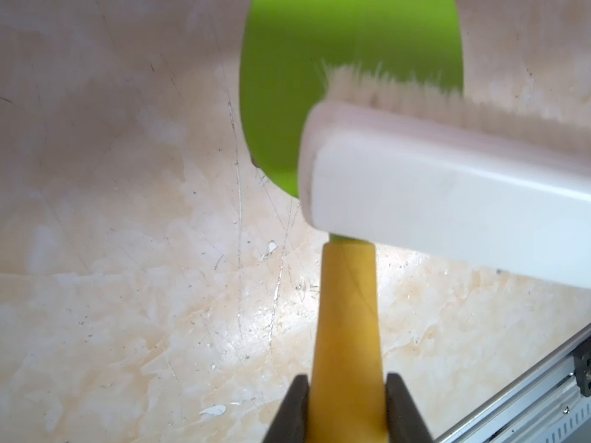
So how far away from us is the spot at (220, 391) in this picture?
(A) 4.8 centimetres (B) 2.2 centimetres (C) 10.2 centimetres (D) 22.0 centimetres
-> (D)
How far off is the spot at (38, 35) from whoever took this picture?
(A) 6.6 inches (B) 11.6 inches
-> (A)
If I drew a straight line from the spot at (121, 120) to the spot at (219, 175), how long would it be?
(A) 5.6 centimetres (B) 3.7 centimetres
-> (A)
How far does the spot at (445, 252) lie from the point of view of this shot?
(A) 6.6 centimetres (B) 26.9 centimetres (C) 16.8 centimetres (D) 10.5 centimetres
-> (A)
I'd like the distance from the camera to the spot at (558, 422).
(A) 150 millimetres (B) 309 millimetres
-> (B)
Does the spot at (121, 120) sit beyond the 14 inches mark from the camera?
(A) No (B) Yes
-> (A)
